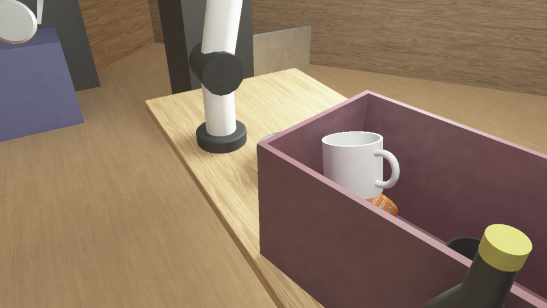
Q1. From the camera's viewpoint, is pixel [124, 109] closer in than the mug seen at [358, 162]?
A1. No

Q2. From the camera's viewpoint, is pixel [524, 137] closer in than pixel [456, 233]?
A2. No

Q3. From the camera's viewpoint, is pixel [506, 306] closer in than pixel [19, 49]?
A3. Yes

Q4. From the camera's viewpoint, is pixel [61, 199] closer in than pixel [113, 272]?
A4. No

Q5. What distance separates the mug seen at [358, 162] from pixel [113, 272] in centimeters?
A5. The distance of the mug seen at [358, 162] from pixel [113, 272] is about 121 cm.

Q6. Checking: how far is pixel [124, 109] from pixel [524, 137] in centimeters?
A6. The actual distance between pixel [124, 109] and pixel [524, 137] is close to 245 cm.

